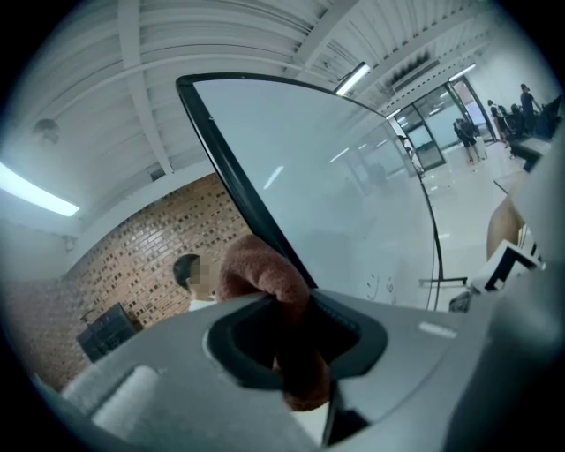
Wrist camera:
- the point at (184,146) z distance from camera: 1.24 meters.
- the point at (188,139) ↔ the point at (244,229) distance: 1.29 meters.
- estimated depth of the point at (196,184): 1.37 meters.
